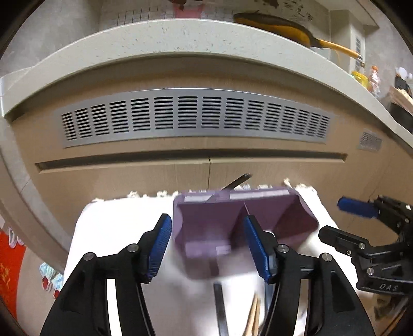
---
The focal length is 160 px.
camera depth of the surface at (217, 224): 228 millimeters
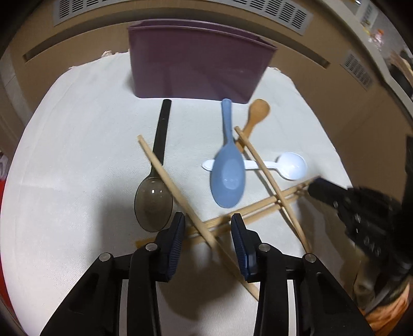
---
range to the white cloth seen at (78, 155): 134 millimeters
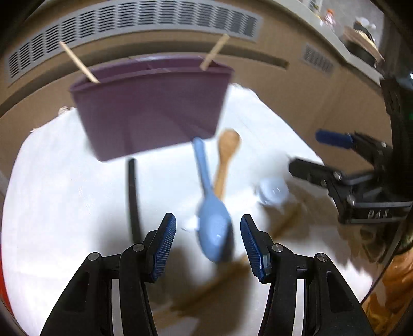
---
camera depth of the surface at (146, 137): 179 millimeters
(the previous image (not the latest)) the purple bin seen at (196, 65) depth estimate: 160 millimeters
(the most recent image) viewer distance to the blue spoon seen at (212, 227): 138 millimeters
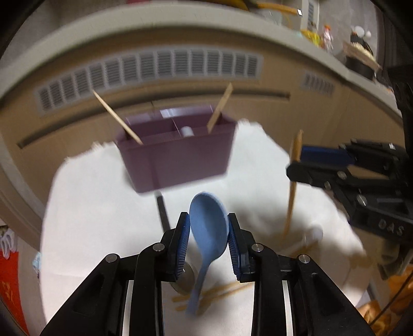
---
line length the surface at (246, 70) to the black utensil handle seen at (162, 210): 385 millimeters
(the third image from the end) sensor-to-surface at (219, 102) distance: 216 millimeters
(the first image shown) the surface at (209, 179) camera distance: 325 millimeters
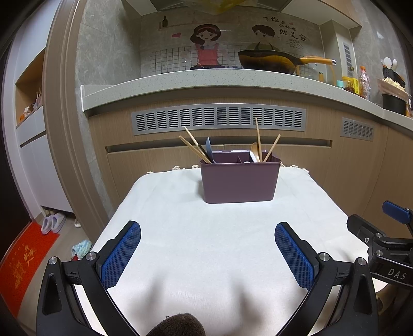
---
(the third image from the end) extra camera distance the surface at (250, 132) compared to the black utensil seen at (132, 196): 105 millimeters
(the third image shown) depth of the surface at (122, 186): 162 millimeters
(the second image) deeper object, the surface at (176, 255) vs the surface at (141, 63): the surface at (141, 63)
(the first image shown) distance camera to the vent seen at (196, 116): 241 millimeters
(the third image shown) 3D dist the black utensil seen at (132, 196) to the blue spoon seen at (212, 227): 89 millimeters
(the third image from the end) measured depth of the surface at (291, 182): 208 millimeters
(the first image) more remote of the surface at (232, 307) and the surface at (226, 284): the surface at (226, 284)
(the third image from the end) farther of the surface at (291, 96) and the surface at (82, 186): the surface at (291, 96)
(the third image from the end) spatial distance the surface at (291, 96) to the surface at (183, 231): 583 millimeters
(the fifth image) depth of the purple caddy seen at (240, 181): 352 millimeters
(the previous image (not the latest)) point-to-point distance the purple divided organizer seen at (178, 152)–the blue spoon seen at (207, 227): 146 millimeters
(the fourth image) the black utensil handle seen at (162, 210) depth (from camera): 241 millimeters
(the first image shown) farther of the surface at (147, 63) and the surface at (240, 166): the surface at (240, 166)
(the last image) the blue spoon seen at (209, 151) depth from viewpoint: 380 millimeters
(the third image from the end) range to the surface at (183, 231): 145 millimeters
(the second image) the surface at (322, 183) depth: 133 millimeters
